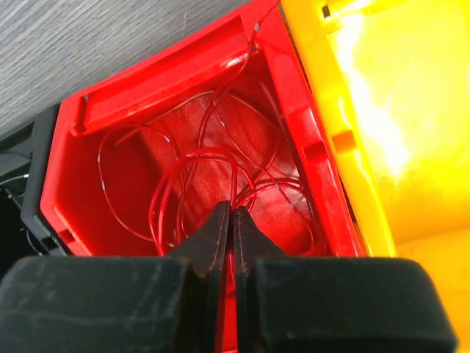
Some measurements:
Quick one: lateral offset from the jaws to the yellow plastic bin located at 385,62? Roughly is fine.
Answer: right: 0.08 meters
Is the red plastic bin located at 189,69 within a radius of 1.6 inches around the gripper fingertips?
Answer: no
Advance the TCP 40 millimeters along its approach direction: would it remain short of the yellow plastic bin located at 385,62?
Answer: yes
